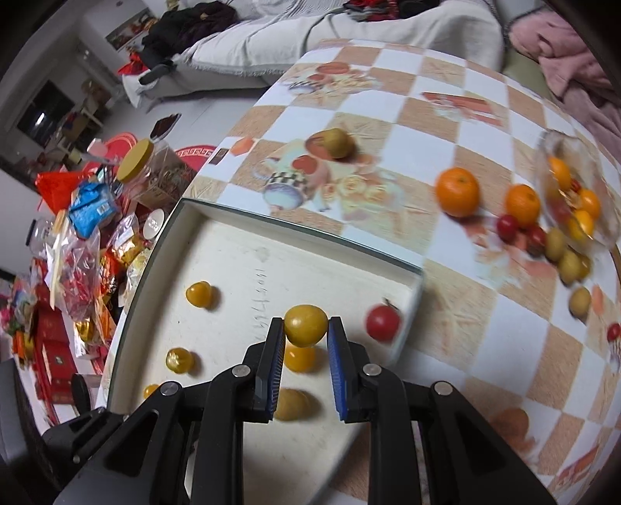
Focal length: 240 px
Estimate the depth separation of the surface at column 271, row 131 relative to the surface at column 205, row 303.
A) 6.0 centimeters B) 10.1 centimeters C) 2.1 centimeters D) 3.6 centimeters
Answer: A) 6.0 centimeters
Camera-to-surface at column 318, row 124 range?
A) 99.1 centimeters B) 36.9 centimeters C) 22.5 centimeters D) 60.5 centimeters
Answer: C) 22.5 centimeters
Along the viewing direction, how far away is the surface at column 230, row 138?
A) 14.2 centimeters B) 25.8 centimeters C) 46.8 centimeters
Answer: B) 25.8 centimeters
